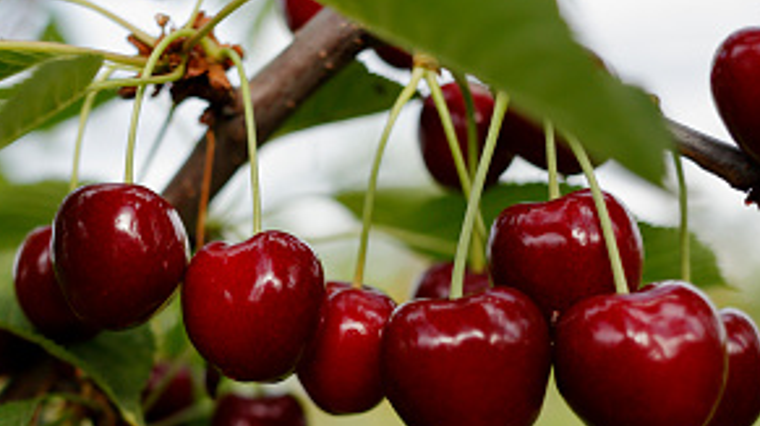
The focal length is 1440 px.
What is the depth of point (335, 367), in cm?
22.9
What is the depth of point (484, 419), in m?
0.214
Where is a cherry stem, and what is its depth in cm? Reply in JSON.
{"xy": [374, 176], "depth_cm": 23.8}
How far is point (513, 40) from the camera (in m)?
0.152
